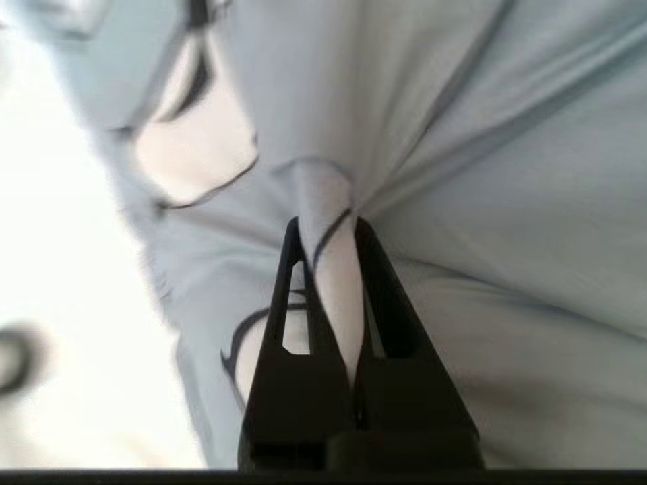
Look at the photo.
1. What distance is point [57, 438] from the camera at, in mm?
345
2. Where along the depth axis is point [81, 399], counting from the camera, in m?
0.349
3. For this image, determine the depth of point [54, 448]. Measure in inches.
13.5
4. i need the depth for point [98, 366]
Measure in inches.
13.8
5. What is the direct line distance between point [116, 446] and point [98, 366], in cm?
6.6
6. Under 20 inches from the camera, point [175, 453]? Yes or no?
Yes.
